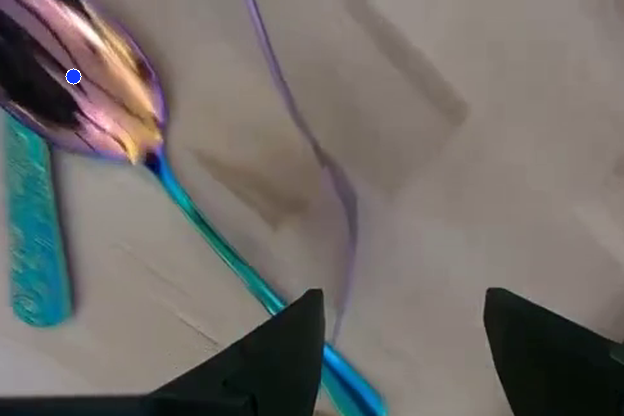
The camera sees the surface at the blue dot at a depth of 12.9 cm.
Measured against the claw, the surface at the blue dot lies left.
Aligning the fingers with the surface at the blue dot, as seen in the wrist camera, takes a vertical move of 5.6 cm up.
